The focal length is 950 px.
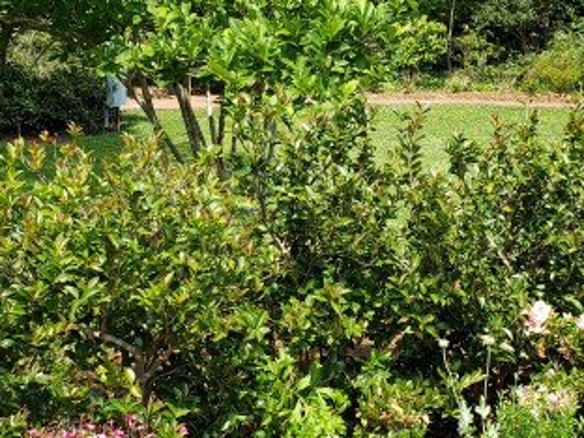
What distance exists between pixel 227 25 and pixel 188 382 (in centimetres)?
186

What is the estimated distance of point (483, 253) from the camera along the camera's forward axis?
4077 mm

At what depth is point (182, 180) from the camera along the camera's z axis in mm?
3436

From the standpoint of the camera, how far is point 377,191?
13.1 feet

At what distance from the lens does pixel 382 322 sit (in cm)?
399

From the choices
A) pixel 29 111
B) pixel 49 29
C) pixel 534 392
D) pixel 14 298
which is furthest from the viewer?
pixel 29 111

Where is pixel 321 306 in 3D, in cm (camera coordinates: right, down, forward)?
(12, 34, 376)

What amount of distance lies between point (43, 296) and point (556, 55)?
55.5ft

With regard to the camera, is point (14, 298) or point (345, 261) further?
point (345, 261)

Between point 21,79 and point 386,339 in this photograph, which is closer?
point 386,339

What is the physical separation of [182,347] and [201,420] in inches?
11.5

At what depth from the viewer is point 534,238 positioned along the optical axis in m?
4.17

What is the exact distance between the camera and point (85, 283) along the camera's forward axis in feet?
10.1

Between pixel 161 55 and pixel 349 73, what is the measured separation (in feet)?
2.75

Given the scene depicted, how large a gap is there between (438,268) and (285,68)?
106 centimetres

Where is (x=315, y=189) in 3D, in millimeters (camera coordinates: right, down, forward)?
(98, -118, 3863)

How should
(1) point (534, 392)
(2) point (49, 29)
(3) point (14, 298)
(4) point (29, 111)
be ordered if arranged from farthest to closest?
(4) point (29, 111)
(2) point (49, 29)
(1) point (534, 392)
(3) point (14, 298)

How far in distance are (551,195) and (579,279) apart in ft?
1.37

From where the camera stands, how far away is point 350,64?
4085 millimetres

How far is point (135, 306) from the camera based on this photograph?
3279mm

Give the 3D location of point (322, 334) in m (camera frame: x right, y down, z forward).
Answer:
(0.12, 0.43, 3.55)

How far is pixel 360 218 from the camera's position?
384 cm

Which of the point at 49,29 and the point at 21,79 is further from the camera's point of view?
the point at 21,79
